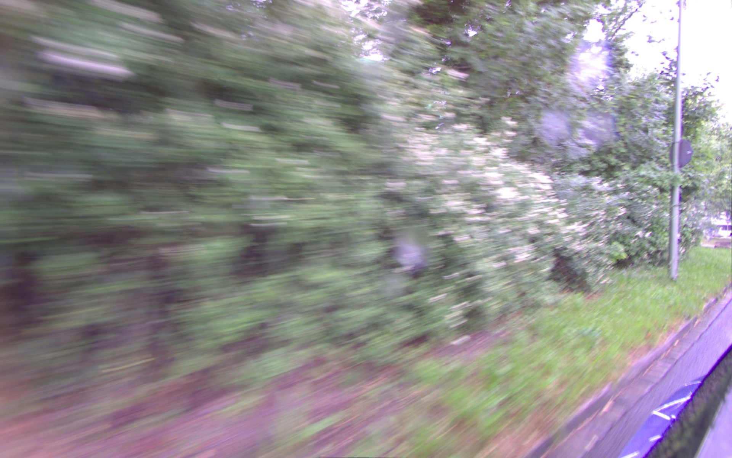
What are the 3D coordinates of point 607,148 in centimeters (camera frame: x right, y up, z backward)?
(566, 168, -868)

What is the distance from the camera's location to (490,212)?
411 centimetres

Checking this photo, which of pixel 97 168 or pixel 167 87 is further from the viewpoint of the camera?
pixel 167 87

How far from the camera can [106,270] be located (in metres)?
2.28

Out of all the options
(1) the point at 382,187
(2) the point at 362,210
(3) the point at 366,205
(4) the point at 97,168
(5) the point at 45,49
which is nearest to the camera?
(5) the point at 45,49

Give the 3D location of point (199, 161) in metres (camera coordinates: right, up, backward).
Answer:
(-0.96, 0.36, -2.25)

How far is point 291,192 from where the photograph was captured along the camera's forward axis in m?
2.38

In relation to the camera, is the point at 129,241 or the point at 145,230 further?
the point at 129,241

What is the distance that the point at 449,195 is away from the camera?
372 centimetres

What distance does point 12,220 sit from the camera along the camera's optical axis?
176 centimetres

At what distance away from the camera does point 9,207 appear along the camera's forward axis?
1.71 m

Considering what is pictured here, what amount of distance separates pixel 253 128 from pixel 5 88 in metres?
1.24

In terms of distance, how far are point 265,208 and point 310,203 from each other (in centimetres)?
52

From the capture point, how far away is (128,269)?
206 centimetres

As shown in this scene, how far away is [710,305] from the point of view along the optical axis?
675cm

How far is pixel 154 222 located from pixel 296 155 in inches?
36.7

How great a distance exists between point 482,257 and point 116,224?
2.93m

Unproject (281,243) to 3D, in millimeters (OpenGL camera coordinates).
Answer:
(-528, -122, -2516)

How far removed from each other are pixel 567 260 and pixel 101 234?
266 inches

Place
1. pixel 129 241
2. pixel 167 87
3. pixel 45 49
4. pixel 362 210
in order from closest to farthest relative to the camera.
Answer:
pixel 45 49
pixel 167 87
pixel 129 241
pixel 362 210

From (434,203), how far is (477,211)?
81 cm

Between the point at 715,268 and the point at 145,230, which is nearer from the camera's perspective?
the point at 145,230

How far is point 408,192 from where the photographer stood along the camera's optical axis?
11.7 ft
